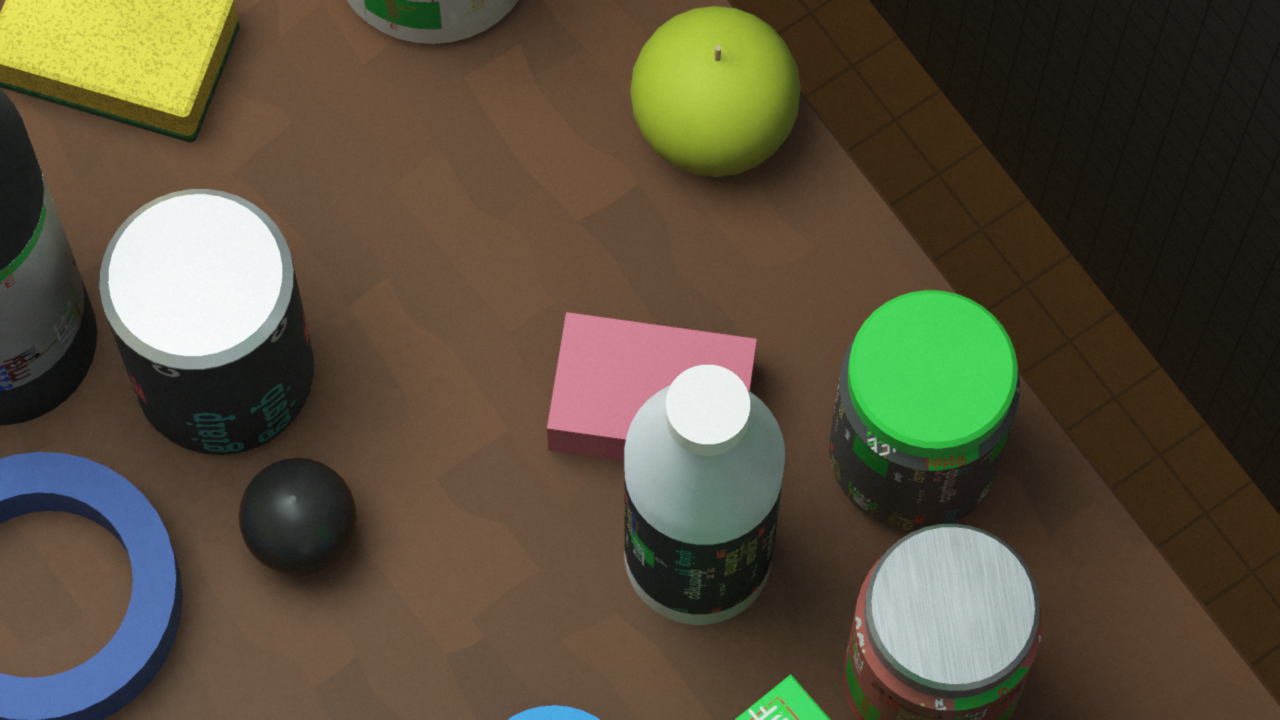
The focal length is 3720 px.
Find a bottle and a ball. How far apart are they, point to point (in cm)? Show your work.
Bottle: at (701, 497), depth ≈ 135.3 cm
Ball: at (297, 516), depth ≈ 145.0 cm
Gap in the image plane ≈ 15.6 cm
Depth gap = 145.0 − 135.3 = 9.7 cm
Distance = √(gap in the image plane² + depth gap²) = √(15.6² + 9.7²) = 18.4 cm
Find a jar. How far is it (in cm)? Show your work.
Position in the image: (943, 629)
Opposite edges: (853, 622), (1041, 622)
Apparent size = 1041 − 853 = 188 px
Real size ≈ 7.1 cm
Depth = focal length × real size ÷ apparent size = 3720 × 7.1 ÷ 188 = 140.5 cm
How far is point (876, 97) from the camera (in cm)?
248.8
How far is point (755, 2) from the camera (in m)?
2.512
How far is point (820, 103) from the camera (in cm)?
248.7
